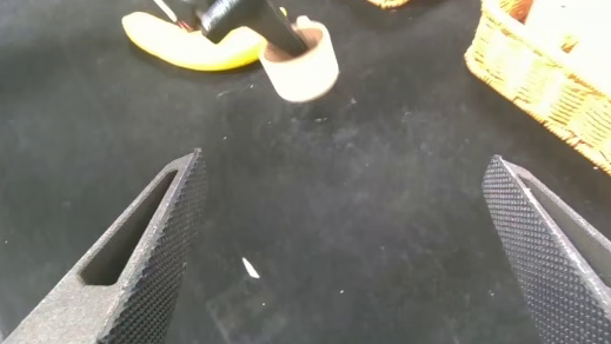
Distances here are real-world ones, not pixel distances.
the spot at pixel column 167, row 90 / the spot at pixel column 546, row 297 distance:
389 mm
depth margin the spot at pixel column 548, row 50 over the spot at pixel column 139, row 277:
188 mm
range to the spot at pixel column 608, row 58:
272 mm
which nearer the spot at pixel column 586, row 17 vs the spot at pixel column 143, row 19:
The spot at pixel column 586, row 17
